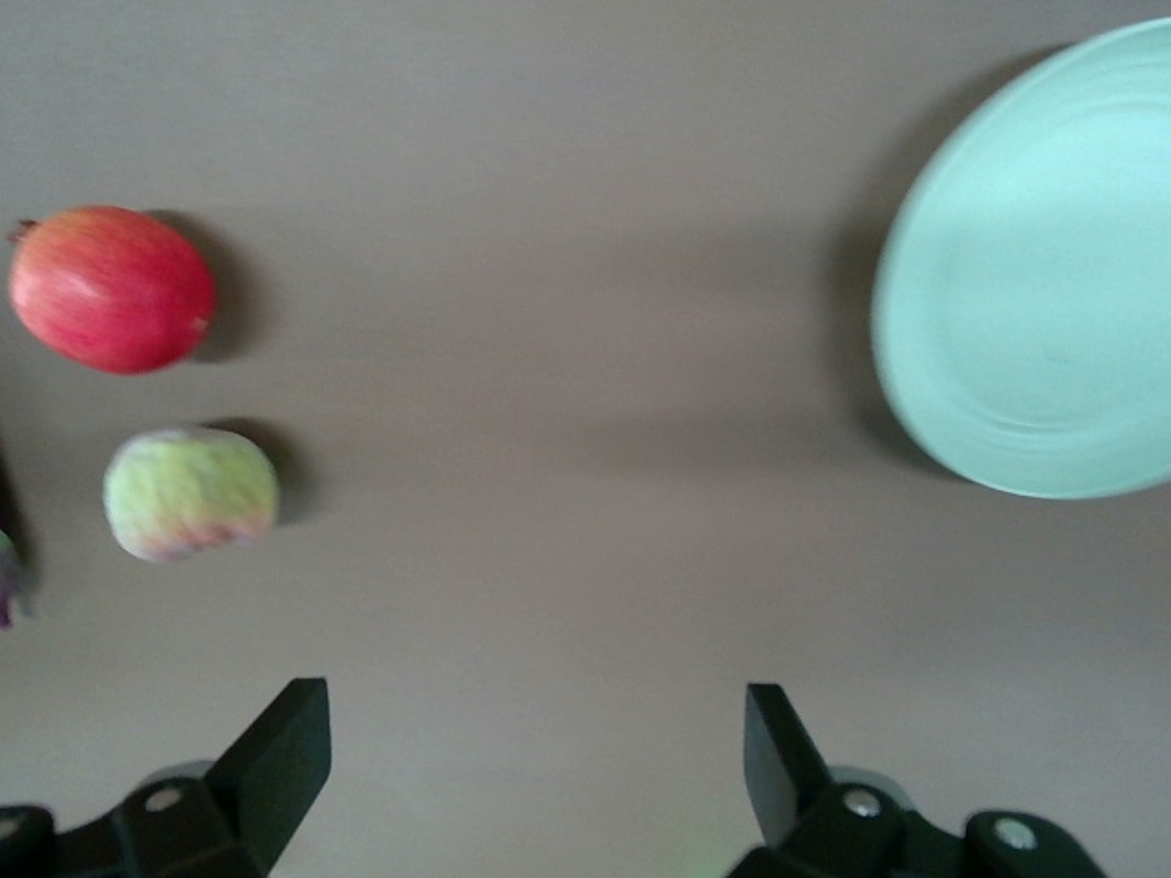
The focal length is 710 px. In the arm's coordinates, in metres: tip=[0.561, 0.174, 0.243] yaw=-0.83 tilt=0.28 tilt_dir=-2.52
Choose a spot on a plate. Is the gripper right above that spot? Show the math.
Plate: pixel (1021, 288)
Where the gripper would land: (580, 381)
Error right in the picture ≈ 0.223 m
Error up in the picture ≈ 0.052 m
Picture right, in the arm's axes = (cos(yaw), sin(yaw)) = (cos(-0.83), sin(-0.83)) = (0.675, -0.738)
Picture up, in the arm's axes = (-sin(yaw), cos(yaw)) = (0.738, 0.675)
Move = error right × picture right + error up × picture up = 0.223 × (0.675, -0.738) + 0.052 × (0.738, 0.675) = (0.189, -0.129) m
New position = tip + move = (0.561, 0.174) + (0.189, -0.129) = (0.750, 0.045) m
Length of the move = √(0.189² + (-0.129)²) = 0.229 m
Lined up (within 0.02 m)? 0.229 ≥ 0.02, so no
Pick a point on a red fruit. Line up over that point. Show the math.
Red fruit: pixel (112, 288)
Where the gripper would land: (580, 381)
Error right in the picture ≈ -0.204 m
Error up in the picture ≈ 0.063 m
Picture right, in the arm's axes = (cos(yaw), sin(yaw)) = (cos(-0.83), sin(-0.83)) = (0.675, -0.738)
Picture up, in the arm's axes = (-sin(yaw), cos(yaw)) = (0.738, 0.675)
Move = error right × picture right + error up × picture up = -0.204 × (0.675, -0.738) + 0.063 × (0.738, 0.675) = (-0.091, 0.193) m
New position = tip + move = (0.561, 0.174) + (-0.091, 0.193) = (0.470, 0.367) m
Length of the move = √((-0.091)² + 0.193²) = 0.213 m
Lined up to begin with (within 0.02 m)? 0.213 ≥ 0.02, so no
